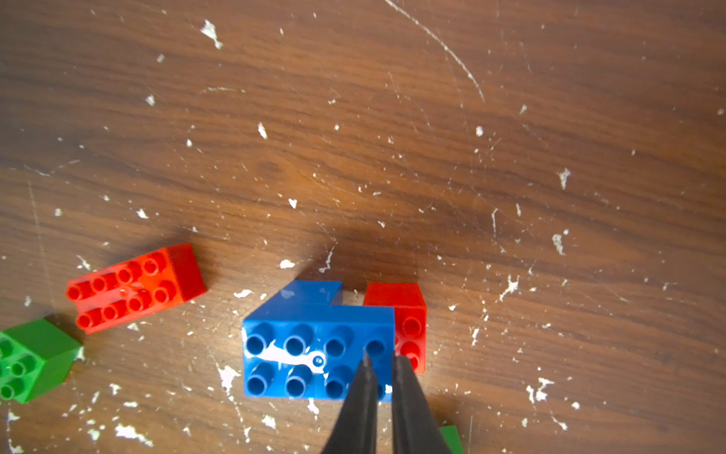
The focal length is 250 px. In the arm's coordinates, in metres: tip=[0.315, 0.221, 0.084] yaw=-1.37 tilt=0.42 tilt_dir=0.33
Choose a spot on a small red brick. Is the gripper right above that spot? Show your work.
Small red brick: at (409, 314)
Going straight down, the gripper lands at: (382, 311)
Gap right in the picture ≈ 0.014 m
Gap up in the picture ≈ 0.013 m
Picture right, in the arm's axes = (cos(yaw), sin(yaw)) = (cos(-1.37), sin(-1.37)) = (0.199, -0.980)
Picture up, in the arm's axes = (-sin(yaw), cos(yaw)) = (0.980, 0.199)
Move = gap right * picture right + gap up * picture up = 0.014 * (0.199, -0.980) + 0.013 * (0.980, 0.199) = (0.016, -0.011) m
Target = tip + move = (0.315, 0.221) + (0.016, -0.011) = (0.331, 0.210) m
Length of the move = sqrt(0.016^2 + (-0.011)^2) = 0.019 m
Lined up (within 0.02 m)? 0.019 < 0.02, so yes
